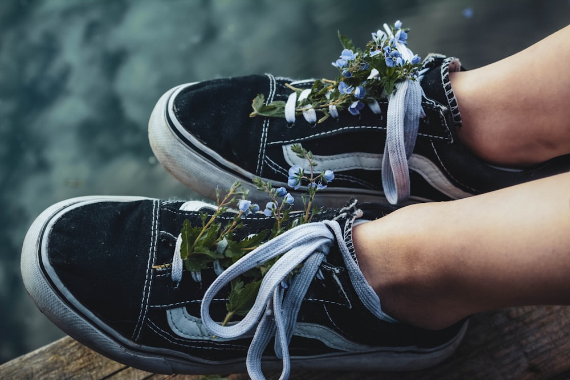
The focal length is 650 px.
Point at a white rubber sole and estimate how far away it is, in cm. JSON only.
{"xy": [164, 357], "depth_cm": 37.9}
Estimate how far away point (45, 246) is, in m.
0.370
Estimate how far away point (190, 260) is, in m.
0.364
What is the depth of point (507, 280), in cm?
30.6
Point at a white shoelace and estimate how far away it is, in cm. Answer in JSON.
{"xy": [394, 128], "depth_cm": 39.3}
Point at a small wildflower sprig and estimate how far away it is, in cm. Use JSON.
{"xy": [231, 250], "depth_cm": 36.1}
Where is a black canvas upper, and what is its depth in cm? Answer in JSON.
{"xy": [146, 293], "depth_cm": 36.8}
